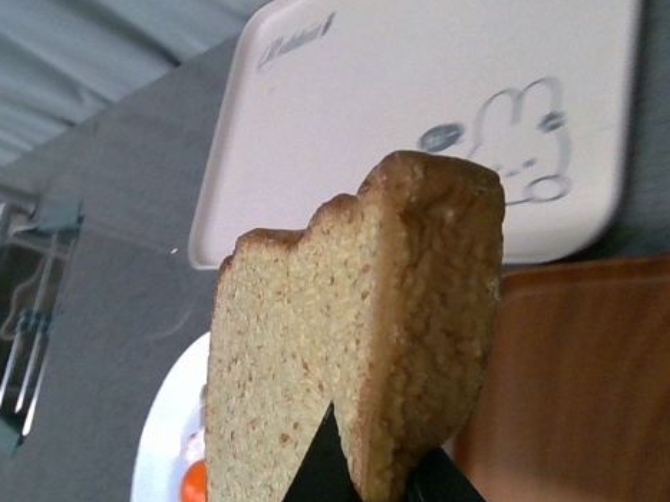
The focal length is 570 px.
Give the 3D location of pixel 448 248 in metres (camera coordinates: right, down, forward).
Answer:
(0.015, 0.000, 0.078)

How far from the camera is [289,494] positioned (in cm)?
7.1

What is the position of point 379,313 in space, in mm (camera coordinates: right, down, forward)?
(6, 8, 77)

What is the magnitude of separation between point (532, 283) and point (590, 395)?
0.185 ft

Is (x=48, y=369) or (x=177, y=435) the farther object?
(x=48, y=369)

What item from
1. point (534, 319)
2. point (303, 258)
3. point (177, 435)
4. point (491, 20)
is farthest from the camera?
point (177, 435)

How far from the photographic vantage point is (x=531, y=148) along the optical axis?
0.298 m

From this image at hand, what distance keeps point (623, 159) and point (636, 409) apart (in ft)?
0.358

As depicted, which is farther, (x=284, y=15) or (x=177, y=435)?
(x=284, y=15)

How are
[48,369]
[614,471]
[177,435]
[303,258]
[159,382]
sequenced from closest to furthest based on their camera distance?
[303,258]
[614,471]
[177,435]
[159,382]
[48,369]

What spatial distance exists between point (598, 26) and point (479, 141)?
0.252 feet

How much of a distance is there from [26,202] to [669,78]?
3.411ft

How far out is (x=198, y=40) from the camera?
626 mm

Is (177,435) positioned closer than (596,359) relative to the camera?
No

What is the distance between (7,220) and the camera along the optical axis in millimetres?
998

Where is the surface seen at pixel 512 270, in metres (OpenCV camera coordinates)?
(0.085, 0.010, 0.277)

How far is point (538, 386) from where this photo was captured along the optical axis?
0.842 feet

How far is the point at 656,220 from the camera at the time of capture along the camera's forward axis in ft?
0.804

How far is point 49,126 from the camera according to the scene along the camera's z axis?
1.028 metres

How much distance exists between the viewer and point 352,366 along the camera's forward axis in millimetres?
83

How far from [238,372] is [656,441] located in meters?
0.164

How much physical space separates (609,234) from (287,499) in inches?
9.00

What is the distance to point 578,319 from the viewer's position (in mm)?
252
